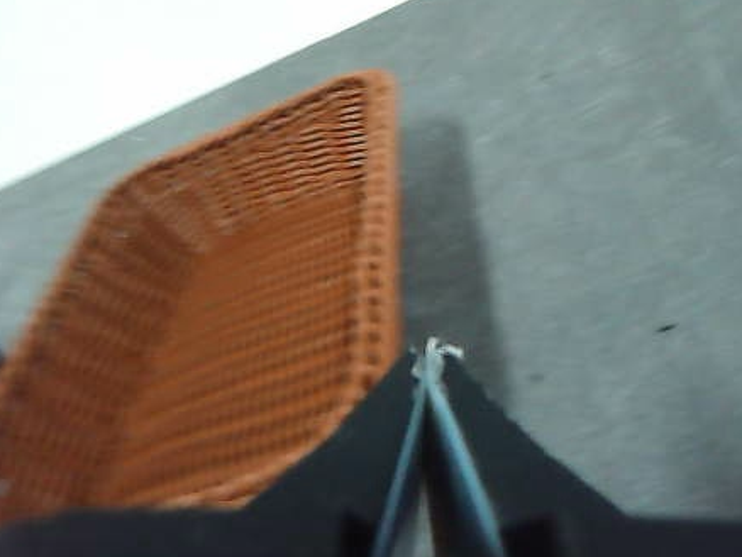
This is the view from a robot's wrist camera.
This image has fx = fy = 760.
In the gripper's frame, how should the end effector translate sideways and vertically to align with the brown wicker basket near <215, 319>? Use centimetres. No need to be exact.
11 centimetres left, 12 centimetres down
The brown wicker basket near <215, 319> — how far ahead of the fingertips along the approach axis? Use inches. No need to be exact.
9 inches
